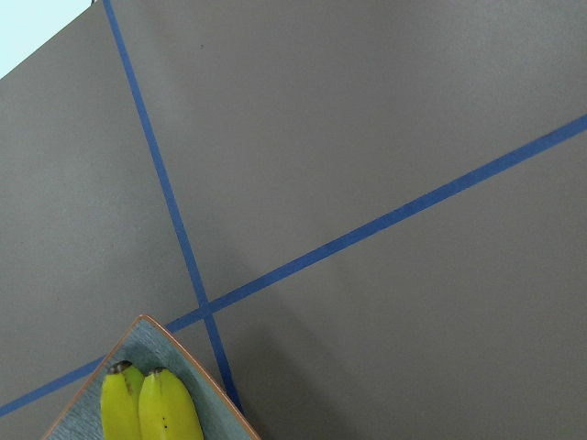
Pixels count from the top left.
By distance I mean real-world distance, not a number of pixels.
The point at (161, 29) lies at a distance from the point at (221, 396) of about 37.8 centimetres.
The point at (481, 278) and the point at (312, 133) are 18.0 centimetres apart.
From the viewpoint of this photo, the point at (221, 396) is 29.8 centimetres away.
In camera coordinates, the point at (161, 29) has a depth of 45.9 centimetres.
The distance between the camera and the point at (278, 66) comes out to 39.6 centimetres.
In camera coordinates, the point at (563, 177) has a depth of 29.4 centimetres.
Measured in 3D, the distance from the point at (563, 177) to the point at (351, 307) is 17.7 centimetres.
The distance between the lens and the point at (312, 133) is 37.2 centimetres.
